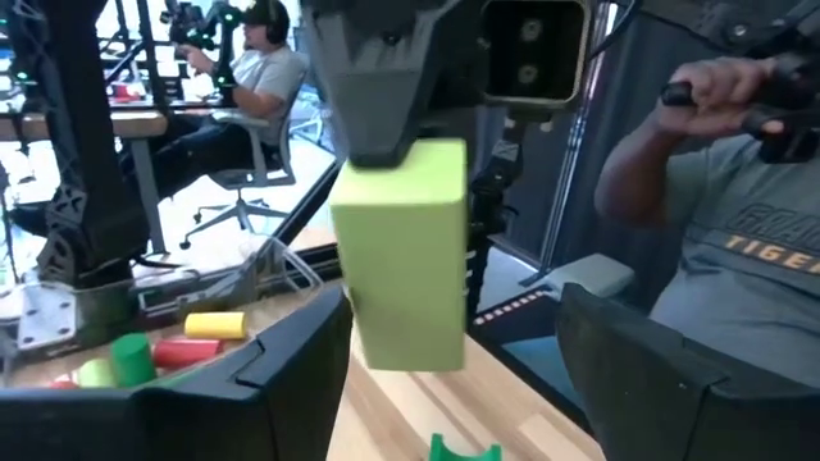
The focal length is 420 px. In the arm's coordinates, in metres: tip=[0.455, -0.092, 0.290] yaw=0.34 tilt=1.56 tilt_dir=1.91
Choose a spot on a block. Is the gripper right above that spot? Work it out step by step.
Block: pixel (404, 250)
Where the gripper would land: (452, 306)
Gap right in the picture ≈ -0.012 m
Gap up in the picture ≈ -0.006 m, ignoring height (the point only appears above the landing spot because of the viewpoint)
Picture right, in the arm's axes = (cos(yaw), sin(yaw)) = (cos(0.34), sin(0.34)) = (0.943, 0.333)
Picture up, in the arm's axes = (-sin(yaw), cos(yaw)) = (-0.333, 0.943)
Move = gap right × picture right + gap up × picture up = -0.012 × (0.943, 0.333) + (-0.006) × (-0.333, 0.943) = (-0.009, -0.010) m
New position = tip + move = (0.455, -0.092) + (-0.009, -0.010) = (0.446, -0.102) m
Length of the move = √((-0.009)² + (-0.010)²) = 0.013 m
Lined up (within 0.02 m)? 0.013 < 0.02, so yes
